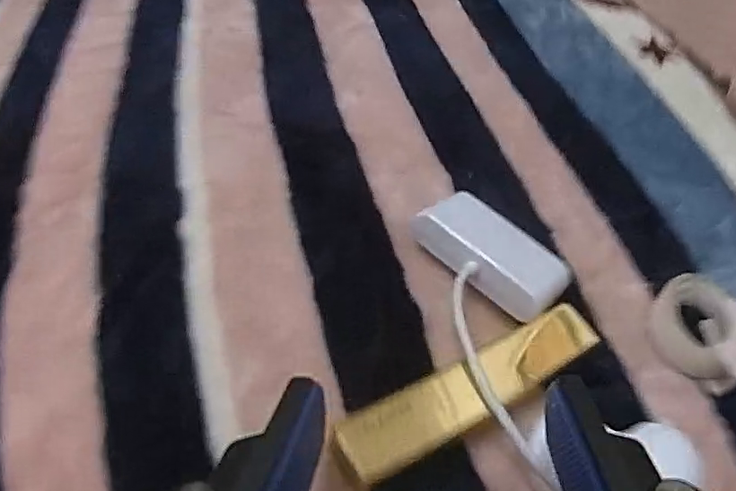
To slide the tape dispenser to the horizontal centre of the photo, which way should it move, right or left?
left
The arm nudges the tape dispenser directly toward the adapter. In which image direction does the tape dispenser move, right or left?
left
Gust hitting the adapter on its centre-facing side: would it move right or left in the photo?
right
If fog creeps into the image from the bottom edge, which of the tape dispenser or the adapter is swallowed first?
the tape dispenser
